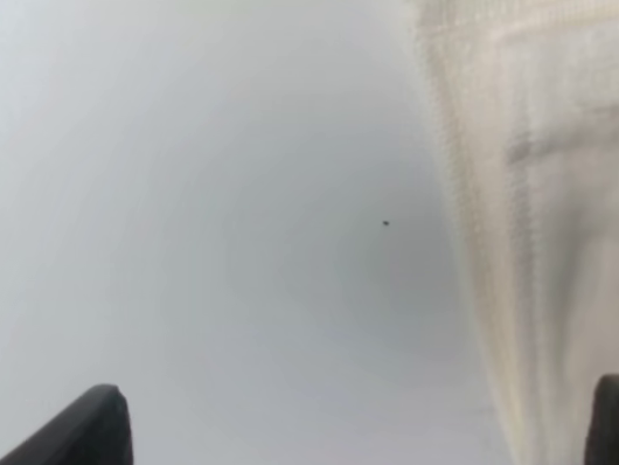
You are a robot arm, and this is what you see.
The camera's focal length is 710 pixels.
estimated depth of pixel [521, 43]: 6.7 in
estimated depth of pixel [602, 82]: 6.8 in
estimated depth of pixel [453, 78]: 6.8 in
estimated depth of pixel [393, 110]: 7.0 in
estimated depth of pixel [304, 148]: 7.2 in
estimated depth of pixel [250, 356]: 8.1 in
